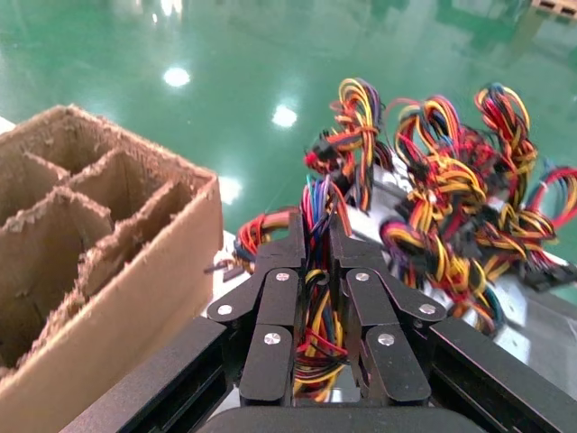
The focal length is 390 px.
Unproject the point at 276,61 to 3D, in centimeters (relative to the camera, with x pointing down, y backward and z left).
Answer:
(-108.7, -277.1, 8.5)

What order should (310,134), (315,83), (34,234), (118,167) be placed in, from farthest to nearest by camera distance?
(315,83) > (310,134) > (118,167) > (34,234)

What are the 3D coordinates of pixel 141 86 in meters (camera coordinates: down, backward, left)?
(-0.764, -2.307, 0.864)

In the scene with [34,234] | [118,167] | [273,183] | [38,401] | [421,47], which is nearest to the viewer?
[38,401]

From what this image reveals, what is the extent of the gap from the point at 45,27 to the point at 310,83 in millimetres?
1798

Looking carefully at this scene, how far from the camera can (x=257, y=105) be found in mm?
2354

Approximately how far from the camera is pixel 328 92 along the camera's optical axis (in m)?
2.60

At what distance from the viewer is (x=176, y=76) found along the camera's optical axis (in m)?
2.44

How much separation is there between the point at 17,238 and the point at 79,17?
2.98 m

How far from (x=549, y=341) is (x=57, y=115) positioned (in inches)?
29.60

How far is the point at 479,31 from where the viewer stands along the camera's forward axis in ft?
12.08

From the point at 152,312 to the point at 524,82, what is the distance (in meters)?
3.48

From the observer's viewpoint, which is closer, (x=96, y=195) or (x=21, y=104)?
(x=96, y=195)

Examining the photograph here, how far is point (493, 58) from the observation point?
10.860ft

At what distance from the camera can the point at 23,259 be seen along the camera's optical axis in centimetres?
45.7

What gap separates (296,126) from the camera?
7.465 ft

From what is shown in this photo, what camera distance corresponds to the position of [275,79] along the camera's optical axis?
2.59 m

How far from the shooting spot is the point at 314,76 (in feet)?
8.90

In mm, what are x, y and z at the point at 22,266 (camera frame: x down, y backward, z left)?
(59, -460, 313)

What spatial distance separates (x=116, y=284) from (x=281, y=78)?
8.058 feet

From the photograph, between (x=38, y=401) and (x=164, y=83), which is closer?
(x=38, y=401)

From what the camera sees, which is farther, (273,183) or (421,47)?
(421,47)

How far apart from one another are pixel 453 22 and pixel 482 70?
93.1cm
